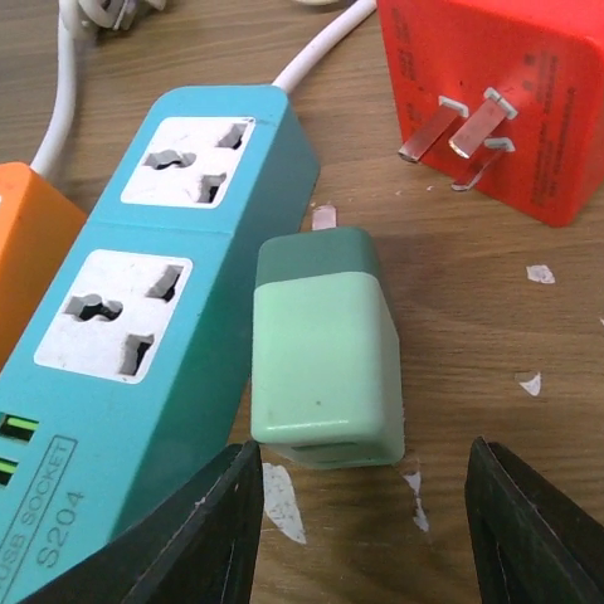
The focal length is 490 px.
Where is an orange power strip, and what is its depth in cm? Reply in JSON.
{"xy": [18, 225], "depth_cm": 15.0}
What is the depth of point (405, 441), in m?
0.123
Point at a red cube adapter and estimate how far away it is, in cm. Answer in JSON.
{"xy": [525, 97], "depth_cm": 11.1}
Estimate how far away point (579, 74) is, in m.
0.098
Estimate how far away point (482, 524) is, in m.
0.086
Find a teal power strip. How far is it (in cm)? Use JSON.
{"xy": [113, 402], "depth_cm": 11.0}
